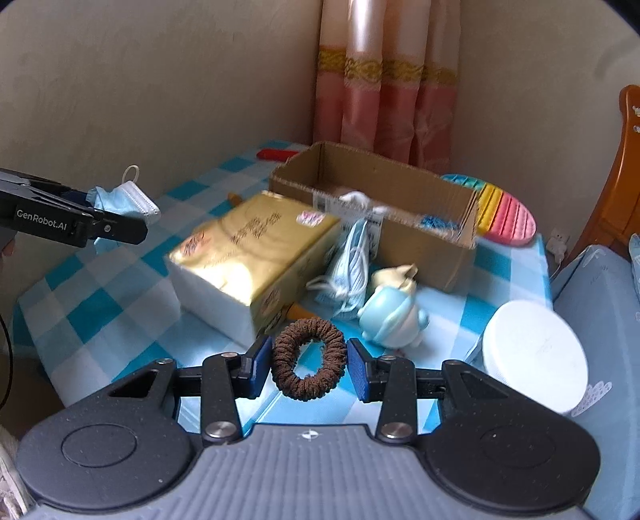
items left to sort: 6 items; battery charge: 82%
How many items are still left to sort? 6 items
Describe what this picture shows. Two robot grippers work over a table with a blue and white checked cloth, which holds a gold box, an open cardboard box and other small items.
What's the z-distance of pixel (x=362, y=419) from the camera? 7.5 inches
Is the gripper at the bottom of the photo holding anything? Yes, it is holding a brown hair tie between its two fingertips.
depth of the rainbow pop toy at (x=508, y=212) 16.2 inches
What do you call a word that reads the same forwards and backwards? It is called a palindrome.
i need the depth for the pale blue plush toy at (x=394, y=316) 8.2 inches
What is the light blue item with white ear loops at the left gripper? A disposable face mask
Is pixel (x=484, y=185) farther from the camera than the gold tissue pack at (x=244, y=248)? yes
